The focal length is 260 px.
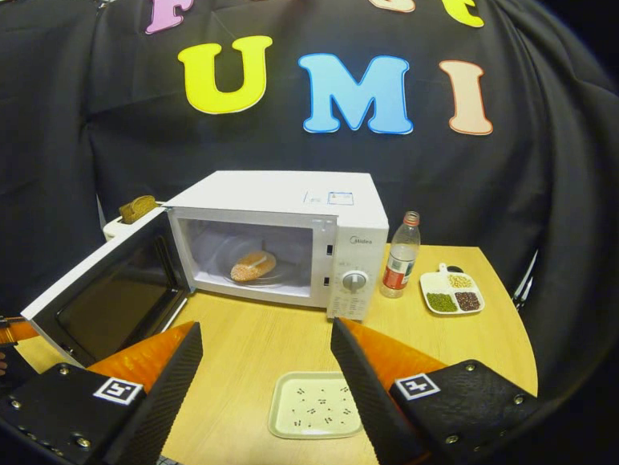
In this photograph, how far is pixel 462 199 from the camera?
727 mm

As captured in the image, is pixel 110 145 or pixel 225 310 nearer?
pixel 225 310

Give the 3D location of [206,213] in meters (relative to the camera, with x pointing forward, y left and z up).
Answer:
(0.445, 0.190, 0.040)

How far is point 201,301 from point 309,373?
1.044 feet

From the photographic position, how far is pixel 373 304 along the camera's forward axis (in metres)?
0.558

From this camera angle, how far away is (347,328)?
13.9 cm

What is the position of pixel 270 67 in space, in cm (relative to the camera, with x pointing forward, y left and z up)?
(61.3, 9.2, 56.0)

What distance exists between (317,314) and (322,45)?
0.821 m

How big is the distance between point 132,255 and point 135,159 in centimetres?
56.4

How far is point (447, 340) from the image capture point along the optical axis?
43.8 cm

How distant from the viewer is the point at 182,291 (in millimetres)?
516

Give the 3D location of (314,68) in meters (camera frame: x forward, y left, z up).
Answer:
(0.609, -0.040, 0.538)

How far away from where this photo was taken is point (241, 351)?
434 mm

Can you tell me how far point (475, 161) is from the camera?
669 mm

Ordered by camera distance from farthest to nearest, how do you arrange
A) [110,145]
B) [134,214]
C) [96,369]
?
[110,145] → [134,214] → [96,369]

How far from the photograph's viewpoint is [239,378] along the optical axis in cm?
37.5

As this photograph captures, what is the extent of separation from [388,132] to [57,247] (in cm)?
124.3

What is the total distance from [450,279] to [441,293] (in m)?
0.071

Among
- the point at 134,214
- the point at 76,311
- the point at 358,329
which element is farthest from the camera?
the point at 134,214

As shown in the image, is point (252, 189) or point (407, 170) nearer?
point (252, 189)

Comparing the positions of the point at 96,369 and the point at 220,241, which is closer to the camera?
the point at 96,369

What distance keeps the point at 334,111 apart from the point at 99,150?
2.751 ft

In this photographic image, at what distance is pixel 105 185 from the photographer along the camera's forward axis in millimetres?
702
